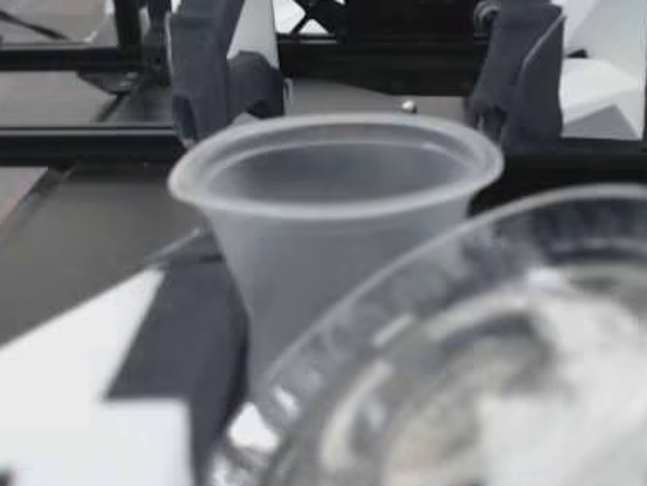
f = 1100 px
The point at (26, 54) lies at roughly 88.5 cm from the camera.
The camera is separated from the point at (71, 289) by 55.9 cm.
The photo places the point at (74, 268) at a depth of 57.9 cm.
